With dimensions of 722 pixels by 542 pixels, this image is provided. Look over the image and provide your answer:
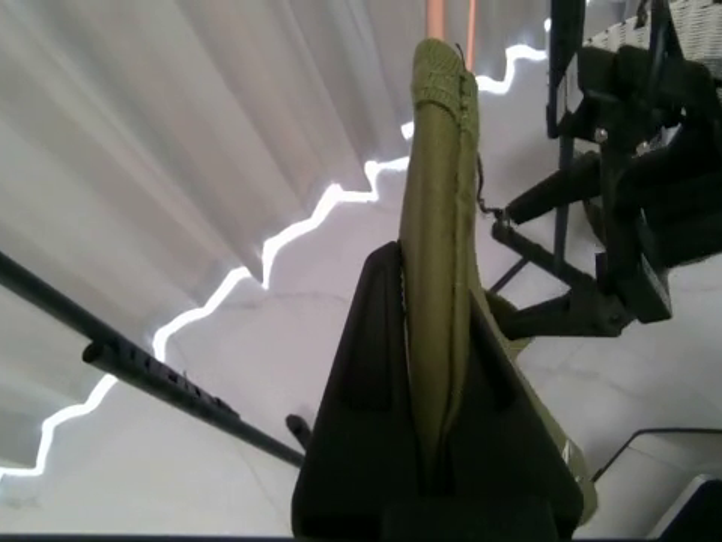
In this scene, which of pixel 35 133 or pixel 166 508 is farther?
pixel 166 508

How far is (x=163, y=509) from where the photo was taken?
1158 mm

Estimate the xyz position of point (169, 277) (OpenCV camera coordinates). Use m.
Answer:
(-0.517, 0.018, 1.315)

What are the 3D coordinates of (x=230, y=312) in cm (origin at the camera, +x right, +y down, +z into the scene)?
(-37.7, 12.0, 141.6)

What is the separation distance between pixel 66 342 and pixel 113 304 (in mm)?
143

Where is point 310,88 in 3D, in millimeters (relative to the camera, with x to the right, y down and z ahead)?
(-127, -461, 1229)

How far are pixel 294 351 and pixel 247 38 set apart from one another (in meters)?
0.760

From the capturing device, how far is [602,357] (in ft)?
3.457

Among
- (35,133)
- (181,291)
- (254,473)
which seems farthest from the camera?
(181,291)

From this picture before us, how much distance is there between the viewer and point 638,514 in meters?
0.687

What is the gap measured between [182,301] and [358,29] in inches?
34.23

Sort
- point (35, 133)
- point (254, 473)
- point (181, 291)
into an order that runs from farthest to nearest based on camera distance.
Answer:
point (181, 291) → point (254, 473) → point (35, 133)

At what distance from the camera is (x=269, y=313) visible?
137.3 centimetres

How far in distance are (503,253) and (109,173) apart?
956 mm

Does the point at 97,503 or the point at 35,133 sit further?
the point at 97,503

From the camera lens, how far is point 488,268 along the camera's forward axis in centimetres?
124.8

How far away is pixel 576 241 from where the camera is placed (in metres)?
1.217

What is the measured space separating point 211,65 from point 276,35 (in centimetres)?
16.5

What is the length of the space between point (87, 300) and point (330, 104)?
784 mm

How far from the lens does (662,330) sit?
1041 mm

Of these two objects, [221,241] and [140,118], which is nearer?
[140,118]

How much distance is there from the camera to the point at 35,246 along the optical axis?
1.049m

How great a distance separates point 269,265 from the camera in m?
1.457
